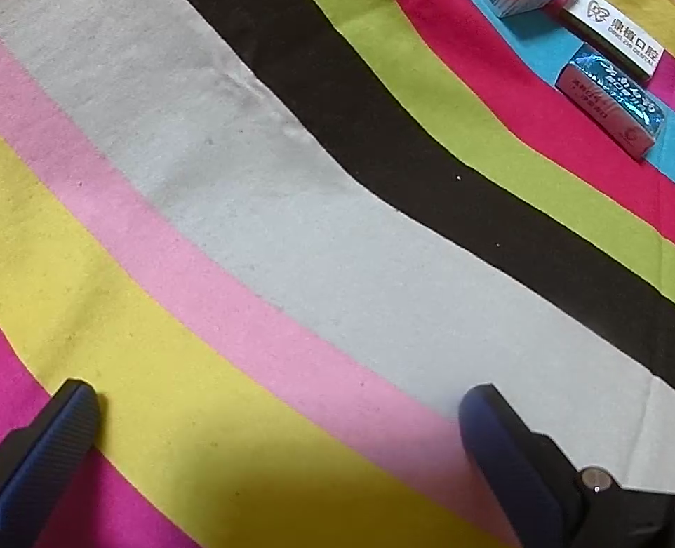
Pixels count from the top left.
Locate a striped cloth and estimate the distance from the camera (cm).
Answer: (x=273, y=214), 14 centimeters
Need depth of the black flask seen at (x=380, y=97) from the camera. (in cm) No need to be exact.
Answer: black flask not visible
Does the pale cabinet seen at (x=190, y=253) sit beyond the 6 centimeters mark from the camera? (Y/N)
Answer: not found
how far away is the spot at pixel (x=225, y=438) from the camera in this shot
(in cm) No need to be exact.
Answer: approximately 11 centimeters
